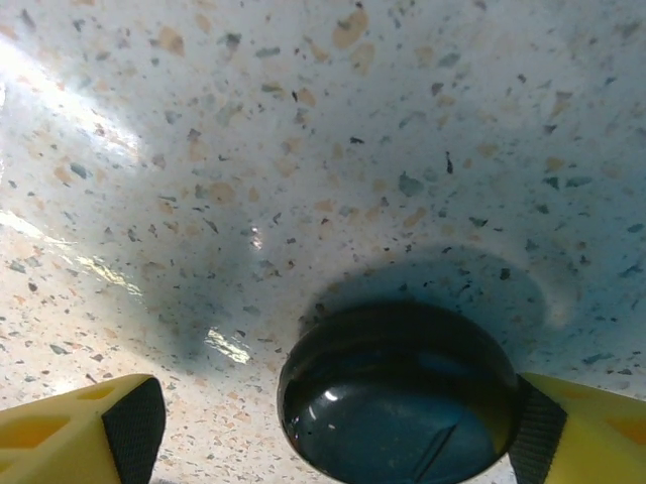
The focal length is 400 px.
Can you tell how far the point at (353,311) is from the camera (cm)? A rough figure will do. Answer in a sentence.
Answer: The scene depth at the point at (353,311) is 8 centimeters.
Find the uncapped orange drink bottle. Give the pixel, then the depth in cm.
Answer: I don't see any uncapped orange drink bottle in this image.
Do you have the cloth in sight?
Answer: no
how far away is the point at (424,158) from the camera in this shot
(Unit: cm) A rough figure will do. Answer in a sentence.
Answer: The depth of the point at (424,158) is 6 centimeters.
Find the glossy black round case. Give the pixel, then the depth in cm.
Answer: (399,393), 7 centimeters
